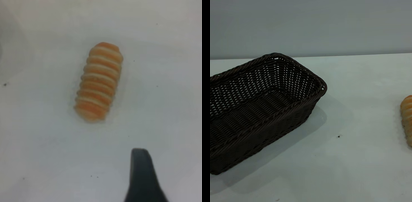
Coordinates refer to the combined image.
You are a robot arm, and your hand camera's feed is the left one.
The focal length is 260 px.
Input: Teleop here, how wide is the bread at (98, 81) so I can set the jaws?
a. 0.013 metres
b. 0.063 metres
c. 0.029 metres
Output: b
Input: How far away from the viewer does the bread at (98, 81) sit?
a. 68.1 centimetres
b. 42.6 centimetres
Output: b
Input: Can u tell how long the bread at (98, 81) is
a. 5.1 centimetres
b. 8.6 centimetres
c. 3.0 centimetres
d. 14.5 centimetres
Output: d
